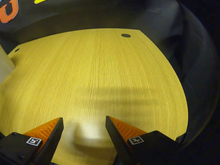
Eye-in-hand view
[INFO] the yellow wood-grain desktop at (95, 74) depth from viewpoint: 26.7 cm
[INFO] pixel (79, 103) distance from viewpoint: 20.9 cm
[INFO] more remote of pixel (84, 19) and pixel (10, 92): Pixel (84, 19)
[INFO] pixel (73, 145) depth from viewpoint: 14.4 cm
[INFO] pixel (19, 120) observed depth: 14.2 cm
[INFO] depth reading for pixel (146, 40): 42.9 cm
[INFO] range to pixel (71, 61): 30.0 cm
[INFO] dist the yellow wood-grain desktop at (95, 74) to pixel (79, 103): 10.9 cm
